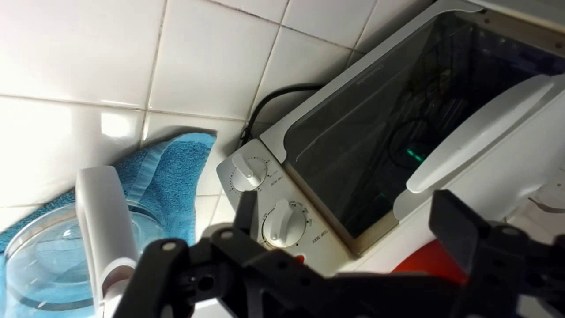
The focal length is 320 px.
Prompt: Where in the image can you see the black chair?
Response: No black chair in this image.

Prompt: Depth of the oven door seen at (375, 137) from the viewer? A rough figure will do. Don't use digits.
Response: Forty-six centimetres.

